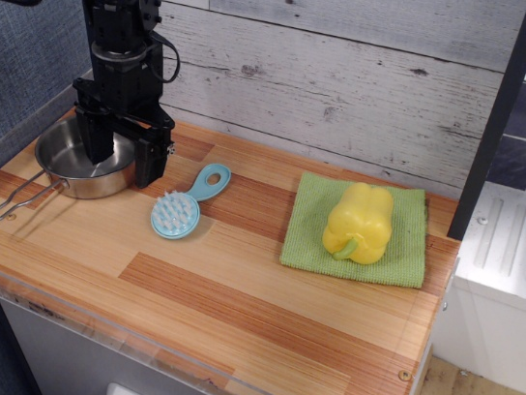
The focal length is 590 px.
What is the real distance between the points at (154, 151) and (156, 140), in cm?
0.9
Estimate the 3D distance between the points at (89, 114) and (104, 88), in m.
0.038
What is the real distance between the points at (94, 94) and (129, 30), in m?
0.074
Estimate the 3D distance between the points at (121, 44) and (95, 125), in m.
0.090
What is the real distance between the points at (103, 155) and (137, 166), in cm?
6.0
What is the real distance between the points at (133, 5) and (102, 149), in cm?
14.0
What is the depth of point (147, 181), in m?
0.471
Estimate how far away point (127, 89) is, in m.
0.433
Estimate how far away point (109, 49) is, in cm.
41.6
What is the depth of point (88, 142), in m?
0.487
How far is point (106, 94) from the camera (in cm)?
44.4
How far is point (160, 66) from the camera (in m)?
0.454
